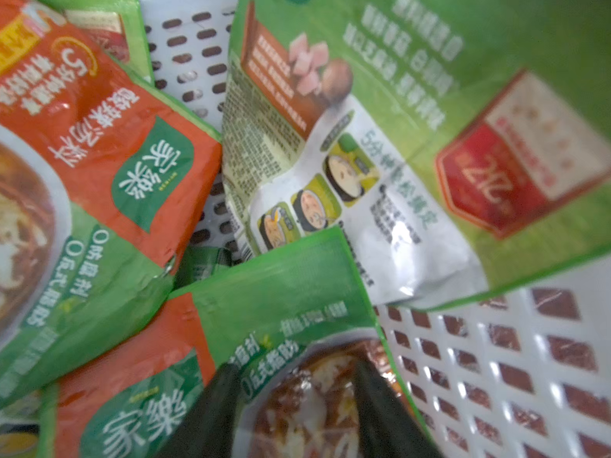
Does shifting the packet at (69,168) leftward increase its distance from the gripper?
yes
Taking the packet as reference, does the white basket at (594,356) lie to the right or left of it in the picture?
right
Against the packet, is the white basket at (594,356) down or up in the picture?
down
The white basket at (594,356) is fixed. To meet it, should the packet go farther from the camera or closer to the camera? Reply with one of those two words.
closer
